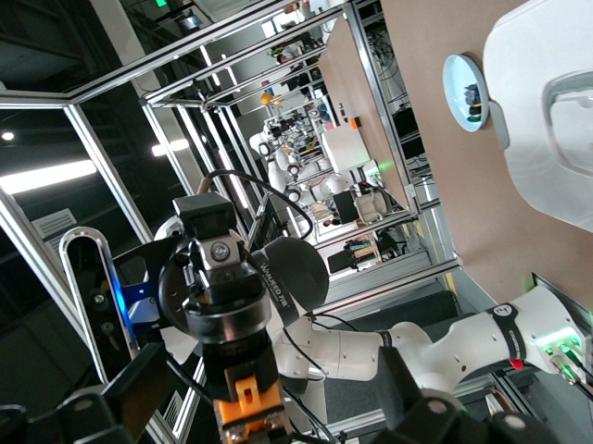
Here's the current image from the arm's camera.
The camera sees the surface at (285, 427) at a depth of 205 mm.
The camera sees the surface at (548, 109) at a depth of 361 mm.
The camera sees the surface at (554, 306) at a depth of 776 mm.
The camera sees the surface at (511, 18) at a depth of 360 mm.
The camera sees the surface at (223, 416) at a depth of 195 mm.
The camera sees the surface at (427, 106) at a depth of 1163 mm.
